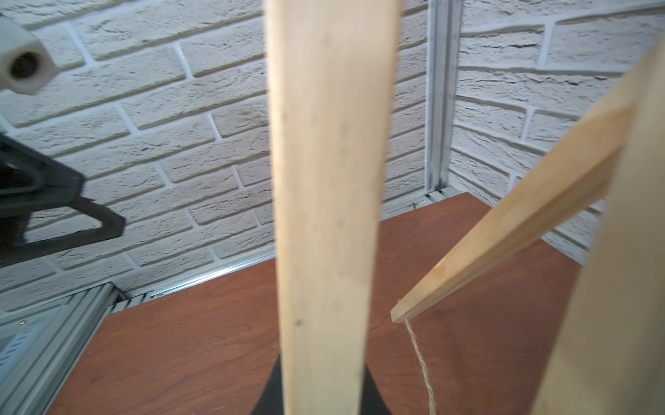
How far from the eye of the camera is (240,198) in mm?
469

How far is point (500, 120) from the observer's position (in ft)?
1.14

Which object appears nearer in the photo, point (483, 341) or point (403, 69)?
point (483, 341)

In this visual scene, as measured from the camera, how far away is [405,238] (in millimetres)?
371

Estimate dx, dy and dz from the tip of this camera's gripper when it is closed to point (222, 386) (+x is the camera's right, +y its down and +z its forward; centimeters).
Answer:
(-11.3, 14.5, 17.2)

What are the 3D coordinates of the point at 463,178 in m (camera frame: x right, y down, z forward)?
(0.275, -0.045, 0.450)

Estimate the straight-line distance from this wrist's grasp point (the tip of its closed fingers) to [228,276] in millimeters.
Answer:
346

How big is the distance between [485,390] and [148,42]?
550 millimetres

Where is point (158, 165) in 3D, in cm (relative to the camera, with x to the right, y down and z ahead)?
(-28.0, -6.1, 40.1)

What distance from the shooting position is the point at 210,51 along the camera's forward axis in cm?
34.9

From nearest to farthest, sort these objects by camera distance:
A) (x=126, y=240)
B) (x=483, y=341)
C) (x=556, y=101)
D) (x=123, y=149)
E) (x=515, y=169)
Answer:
(x=483, y=341), (x=556, y=101), (x=515, y=169), (x=123, y=149), (x=126, y=240)

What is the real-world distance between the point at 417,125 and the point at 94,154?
55.8 cm

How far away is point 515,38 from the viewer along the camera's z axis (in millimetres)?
298

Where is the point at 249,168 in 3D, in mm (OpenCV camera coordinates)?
(-137, -63, 445)

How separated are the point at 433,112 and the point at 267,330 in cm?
44.4

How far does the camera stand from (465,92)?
397mm

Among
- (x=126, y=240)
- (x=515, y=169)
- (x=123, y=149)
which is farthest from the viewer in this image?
(x=126, y=240)

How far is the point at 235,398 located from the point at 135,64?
42.8 cm

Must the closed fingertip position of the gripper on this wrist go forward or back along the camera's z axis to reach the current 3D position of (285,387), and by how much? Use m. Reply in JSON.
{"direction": "back", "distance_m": 0.033}

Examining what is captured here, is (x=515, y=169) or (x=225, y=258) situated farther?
(x=225, y=258)

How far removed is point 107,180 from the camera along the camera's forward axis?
0.39 meters

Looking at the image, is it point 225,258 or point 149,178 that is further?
point 225,258

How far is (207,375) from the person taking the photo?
0.28 meters

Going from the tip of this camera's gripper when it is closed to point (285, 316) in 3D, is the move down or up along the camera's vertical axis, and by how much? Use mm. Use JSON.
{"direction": "up", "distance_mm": 25}

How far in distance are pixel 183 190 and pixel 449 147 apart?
0.52 metres

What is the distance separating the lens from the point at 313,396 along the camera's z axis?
62 millimetres
